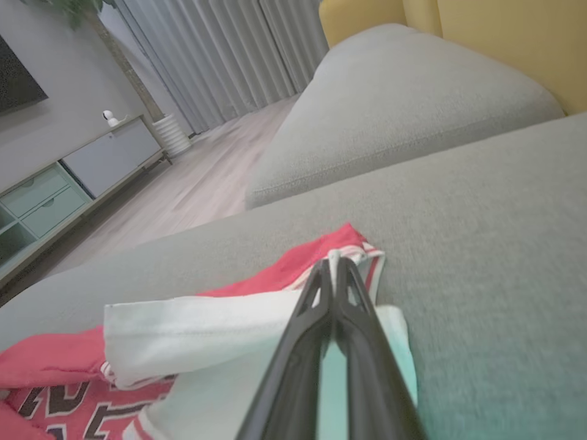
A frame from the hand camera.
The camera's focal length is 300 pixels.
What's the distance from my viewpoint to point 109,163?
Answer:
About 246.7 cm
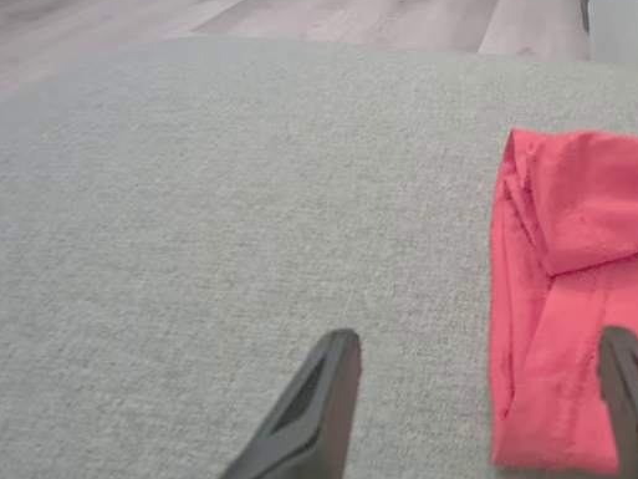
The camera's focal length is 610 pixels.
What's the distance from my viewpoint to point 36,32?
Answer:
About 174.6 cm
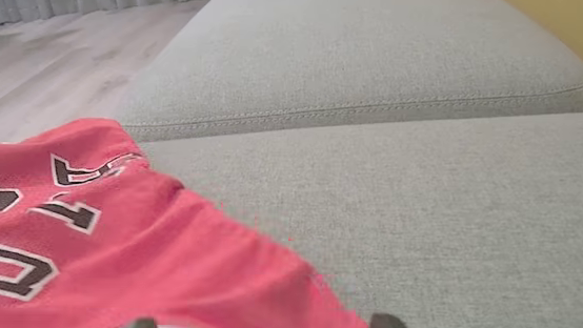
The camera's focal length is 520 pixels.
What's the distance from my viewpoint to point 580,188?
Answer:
About 27.1 cm
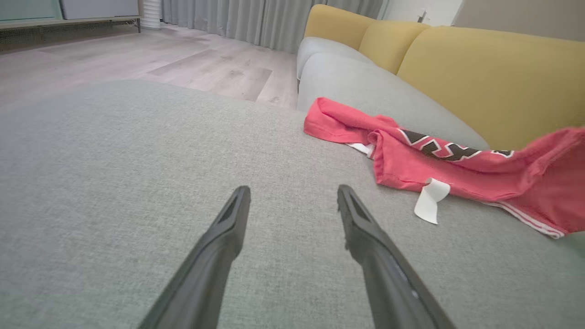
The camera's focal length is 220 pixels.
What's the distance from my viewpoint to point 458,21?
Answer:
About 141.4 cm
